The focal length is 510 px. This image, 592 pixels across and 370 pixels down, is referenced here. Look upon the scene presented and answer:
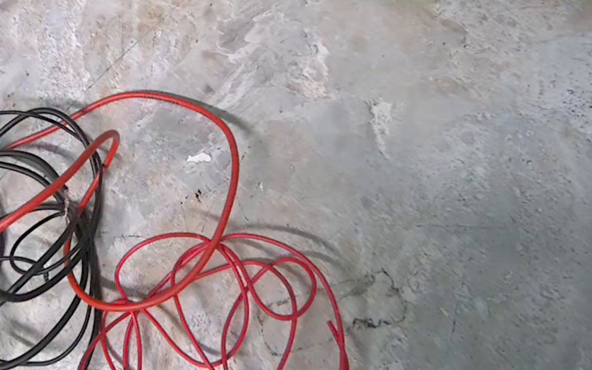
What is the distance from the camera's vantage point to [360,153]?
0.754 feet

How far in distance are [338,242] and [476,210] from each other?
5.2 centimetres

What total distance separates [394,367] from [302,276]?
0.04 metres

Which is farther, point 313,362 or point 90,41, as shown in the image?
point 90,41

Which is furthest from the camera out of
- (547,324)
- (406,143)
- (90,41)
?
(90,41)

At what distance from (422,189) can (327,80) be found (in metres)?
0.06

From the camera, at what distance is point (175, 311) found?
21.9 centimetres

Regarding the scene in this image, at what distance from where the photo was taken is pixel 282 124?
23.6cm

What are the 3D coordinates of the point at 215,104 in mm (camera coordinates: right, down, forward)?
(-39, -36, 242)

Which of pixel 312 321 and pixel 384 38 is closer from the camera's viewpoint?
pixel 312 321

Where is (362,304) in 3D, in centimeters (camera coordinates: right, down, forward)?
(2.3, 4.2, 21.5)

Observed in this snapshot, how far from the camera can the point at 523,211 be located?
21.9cm

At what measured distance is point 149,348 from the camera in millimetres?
216

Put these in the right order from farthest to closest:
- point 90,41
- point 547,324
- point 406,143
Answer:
point 90,41, point 406,143, point 547,324

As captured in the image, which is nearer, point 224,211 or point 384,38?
point 224,211

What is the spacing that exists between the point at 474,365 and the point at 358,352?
38 mm

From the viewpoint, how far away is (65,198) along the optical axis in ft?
0.75

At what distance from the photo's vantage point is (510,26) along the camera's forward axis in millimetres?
237

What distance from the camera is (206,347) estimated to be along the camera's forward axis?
0.21 meters

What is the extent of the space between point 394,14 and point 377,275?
10.9 centimetres

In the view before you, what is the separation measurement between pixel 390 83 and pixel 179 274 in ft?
0.40

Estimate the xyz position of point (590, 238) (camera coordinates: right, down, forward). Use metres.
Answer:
(0.099, 0.016, 0.214)

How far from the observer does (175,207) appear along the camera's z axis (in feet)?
0.76
